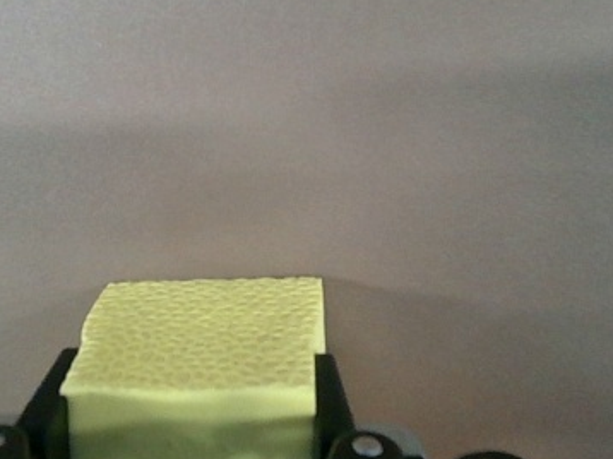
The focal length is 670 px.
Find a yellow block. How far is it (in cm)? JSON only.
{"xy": [189, 387], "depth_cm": 13.3}
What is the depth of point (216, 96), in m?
0.171
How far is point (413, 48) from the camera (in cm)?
16.5
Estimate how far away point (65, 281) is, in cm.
18.6
